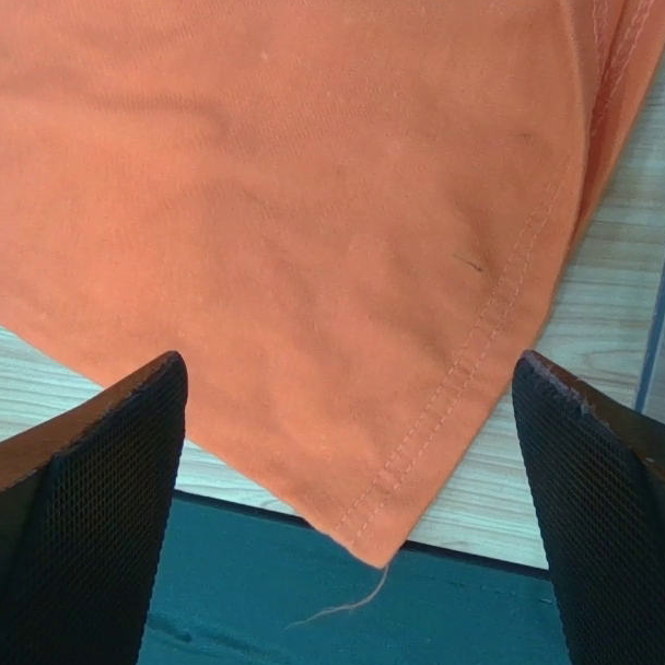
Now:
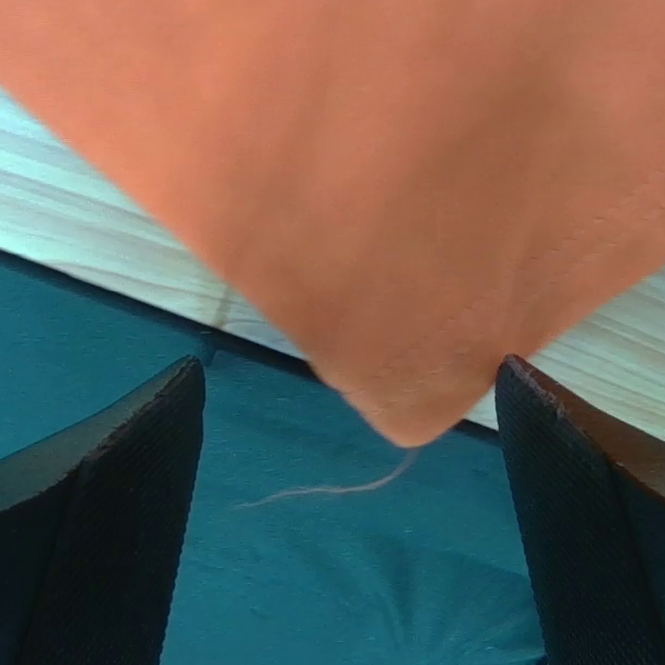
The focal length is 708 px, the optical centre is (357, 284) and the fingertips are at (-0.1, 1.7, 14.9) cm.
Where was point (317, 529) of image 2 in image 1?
[366, 645]
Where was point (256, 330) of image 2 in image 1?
[275, 505]
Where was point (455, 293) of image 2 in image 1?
[371, 457]
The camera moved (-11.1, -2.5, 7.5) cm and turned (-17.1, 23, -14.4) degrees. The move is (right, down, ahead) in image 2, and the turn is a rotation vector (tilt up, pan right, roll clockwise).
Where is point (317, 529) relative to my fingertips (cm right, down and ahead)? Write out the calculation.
In image 1: (366, 645)
Lens distortion: small
With the camera's turn undone = (366, 645) rotated by (17.1, -23, 14.4) degrees = (15, 384)
Parallax in x = 15 − 317 = -302 px
Pixels from centre = 15 − 357 = -342 px
Depth = (focal length × move right − pixels from centre × move ahead) ÷ parallax = (708 × (-11.1) − (-342) × 7.5) ÷ (-302) = (-7858.8 − (-2565)) ÷ (-302) = -5293.8 ÷ (-302) = 17.5 cm
Right of the camera = (x − centre x) × depth ÷ focal length = (317 − 357) × 17.5 ÷ 708 = -1.0 cm
Down from the camera = (y − centre y) × depth ÷ focal length = (529 − 284) × 17.5 ÷ 708 = 6.1 cm
From the fingertips = (right, down, depth) − fingertips = (-1.0, 6.1, 17.5) − (-0.1, 1.7, 14.9) = (-0.9, 4.4, 2.6) cm
Between the fingers? no
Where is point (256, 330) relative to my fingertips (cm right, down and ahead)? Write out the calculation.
In image 1: (275, 505)
Lens distortion: small
With the camera's turn undone = (275, 505) rotated by (17.1, -23, 14.4) degrees = (-67, 234)
Parallax in x = -67 − 256 = -323 px
Pixels from centre = -67 − 357 = -424 px
Depth = (focal length × move right − pixels from centre × move ahead) ÷ parallax = (708 × (-11.1) − (-424) × 7.5) ÷ (-323) = (-7858.8 − (-3180)) ÷ (-323) = -4678.8 ÷ (-323) = 14.5 cm
Right of the camera = (x − centre x) × depth ÷ focal length = (256 − 357) × 14.5 ÷ 708 = -2.1 cm
Down from the camera = (y − centre y) × depth ÷ focal length = (330 − 284) × 14.5 ÷ 708 = 0.9 cm
From the fingertips = (right, down, depth) − fingertips = (-2.1, 0.9, 14.5) − (-0.1, 1.7, 14.9) = (-2.0, -0.8, -0.4) cm
Between the fingers? yes
